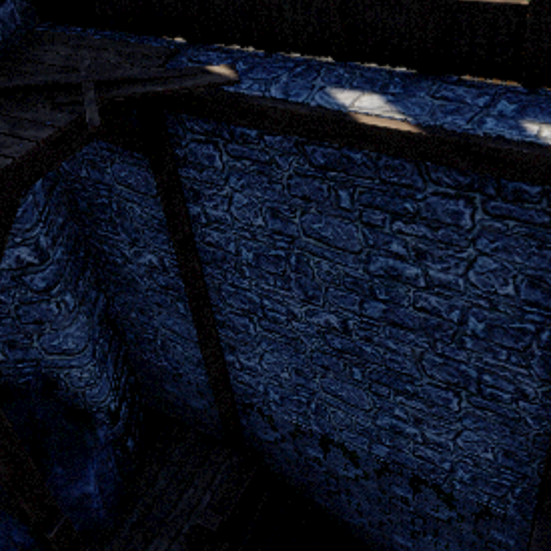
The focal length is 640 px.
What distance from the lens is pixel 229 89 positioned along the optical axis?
6.75m

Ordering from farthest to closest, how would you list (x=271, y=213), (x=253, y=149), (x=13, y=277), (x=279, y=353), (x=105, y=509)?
(x=105, y=509), (x=279, y=353), (x=13, y=277), (x=271, y=213), (x=253, y=149)

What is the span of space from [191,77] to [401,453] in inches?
244

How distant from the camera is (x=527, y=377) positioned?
24.4 feet

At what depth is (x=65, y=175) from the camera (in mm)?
9551

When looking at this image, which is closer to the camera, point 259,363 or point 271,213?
point 271,213

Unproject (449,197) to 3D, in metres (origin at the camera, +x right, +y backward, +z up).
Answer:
(1.72, -6.26, 0.80)

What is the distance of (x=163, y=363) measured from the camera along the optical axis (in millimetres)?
11949

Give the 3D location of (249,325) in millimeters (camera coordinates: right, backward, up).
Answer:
(-378, -9657, -665)

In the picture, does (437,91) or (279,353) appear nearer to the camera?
(437,91)

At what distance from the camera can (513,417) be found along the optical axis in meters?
8.01

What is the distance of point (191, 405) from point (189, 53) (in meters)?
7.06

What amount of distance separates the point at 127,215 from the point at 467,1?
5.68 metres

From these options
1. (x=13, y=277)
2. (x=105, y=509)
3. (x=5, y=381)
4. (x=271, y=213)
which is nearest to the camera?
(x=271, y=213)

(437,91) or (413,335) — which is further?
(413,335)

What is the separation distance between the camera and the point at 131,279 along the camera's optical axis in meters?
10.6

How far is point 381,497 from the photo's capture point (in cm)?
1099

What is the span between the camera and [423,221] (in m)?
6.64

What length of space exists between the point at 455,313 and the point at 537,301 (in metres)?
0.97

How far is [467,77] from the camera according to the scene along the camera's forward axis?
633 cm

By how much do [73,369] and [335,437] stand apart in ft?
13.9

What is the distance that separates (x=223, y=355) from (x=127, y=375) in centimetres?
258

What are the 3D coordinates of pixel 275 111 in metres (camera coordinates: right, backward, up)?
(0.00, -6.47, 1.72)
